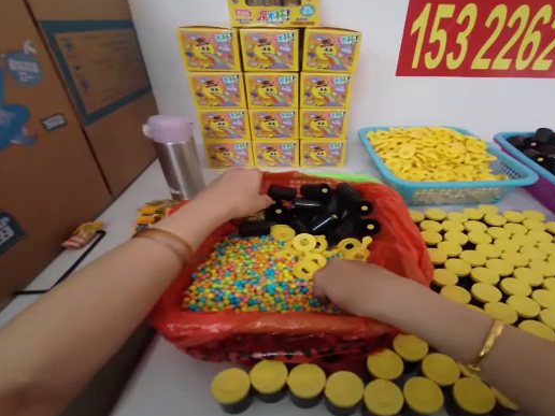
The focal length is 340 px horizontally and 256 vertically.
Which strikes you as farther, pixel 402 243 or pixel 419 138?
pixel 419 138

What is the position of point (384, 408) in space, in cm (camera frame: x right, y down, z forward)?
(8.8, 21.3, 27.8)

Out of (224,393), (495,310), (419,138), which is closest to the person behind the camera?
(224,393)

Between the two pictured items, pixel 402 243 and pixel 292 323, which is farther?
pixel 402 243

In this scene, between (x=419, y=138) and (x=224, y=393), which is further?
(x=419, y=138)

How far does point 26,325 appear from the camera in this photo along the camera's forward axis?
228 millimetres

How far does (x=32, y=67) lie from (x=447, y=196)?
656mm

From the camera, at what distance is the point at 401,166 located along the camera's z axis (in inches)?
24.72

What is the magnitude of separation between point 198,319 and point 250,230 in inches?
9.02

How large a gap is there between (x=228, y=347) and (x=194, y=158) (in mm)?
408

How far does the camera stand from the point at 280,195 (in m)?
0.571

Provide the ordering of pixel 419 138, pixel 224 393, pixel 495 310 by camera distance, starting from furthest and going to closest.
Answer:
1. pixel 419 138
2. pixel 495 310
3. pixel 224 393

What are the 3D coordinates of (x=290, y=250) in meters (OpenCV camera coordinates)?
(0.020, 0.076, 0.466)

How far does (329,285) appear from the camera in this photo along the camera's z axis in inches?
12.85

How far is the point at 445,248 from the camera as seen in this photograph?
0.443m

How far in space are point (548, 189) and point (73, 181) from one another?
2.546 feet

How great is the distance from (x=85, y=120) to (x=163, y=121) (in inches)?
4.88

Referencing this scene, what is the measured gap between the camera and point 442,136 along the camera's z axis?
26.98 inches

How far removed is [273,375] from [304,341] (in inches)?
1.76

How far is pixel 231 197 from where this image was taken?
0.380m

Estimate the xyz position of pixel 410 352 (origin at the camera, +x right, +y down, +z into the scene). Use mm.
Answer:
(125, 178, 314)

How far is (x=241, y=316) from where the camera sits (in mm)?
312

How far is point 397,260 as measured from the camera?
0.374 metres
